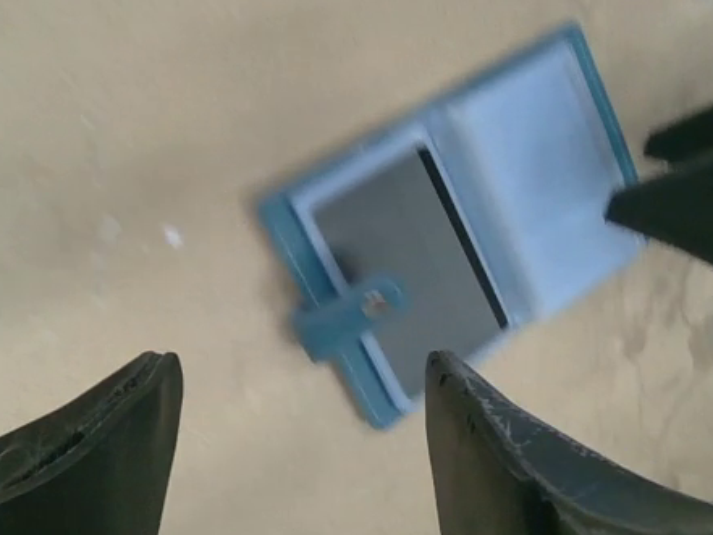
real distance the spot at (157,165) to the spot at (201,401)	0.087 m
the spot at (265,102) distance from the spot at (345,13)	0.045 m
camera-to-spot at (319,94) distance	0.255 m
